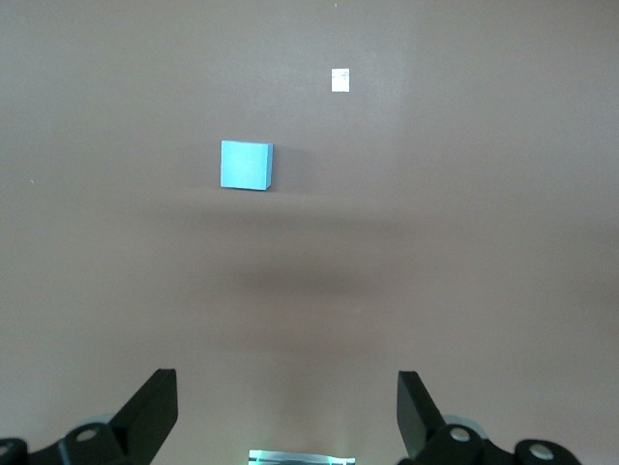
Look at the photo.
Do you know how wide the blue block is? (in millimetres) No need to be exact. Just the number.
65
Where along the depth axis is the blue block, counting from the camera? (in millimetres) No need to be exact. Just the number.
494
